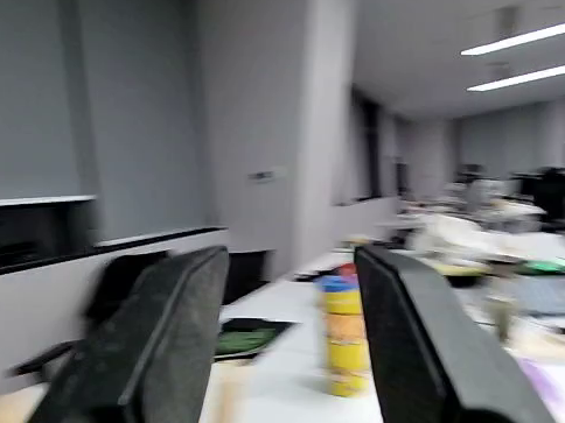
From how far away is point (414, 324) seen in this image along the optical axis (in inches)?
2.42

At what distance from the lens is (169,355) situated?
62 millimetres

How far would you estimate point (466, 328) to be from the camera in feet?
0.198

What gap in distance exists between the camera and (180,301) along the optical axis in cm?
6.7

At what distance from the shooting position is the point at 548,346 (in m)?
0.683

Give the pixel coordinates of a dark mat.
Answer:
(252, 338)

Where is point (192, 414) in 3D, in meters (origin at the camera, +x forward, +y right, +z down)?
(0.070, -0.019, 0.042)

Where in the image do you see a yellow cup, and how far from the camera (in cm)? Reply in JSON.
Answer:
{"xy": [344, 350], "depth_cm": 60.7}

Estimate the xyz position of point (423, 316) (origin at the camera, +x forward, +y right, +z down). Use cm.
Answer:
(6.1, 2.5, 1.9)

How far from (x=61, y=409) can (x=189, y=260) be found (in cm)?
3.6

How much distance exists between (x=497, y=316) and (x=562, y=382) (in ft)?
0.579

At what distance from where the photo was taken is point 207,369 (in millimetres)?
80

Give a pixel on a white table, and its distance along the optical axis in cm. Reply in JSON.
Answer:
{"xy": [293, 421], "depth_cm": 56.0}

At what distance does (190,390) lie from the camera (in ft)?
0.229

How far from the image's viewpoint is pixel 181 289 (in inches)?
2.72

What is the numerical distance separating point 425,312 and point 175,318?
4.5 centimetres
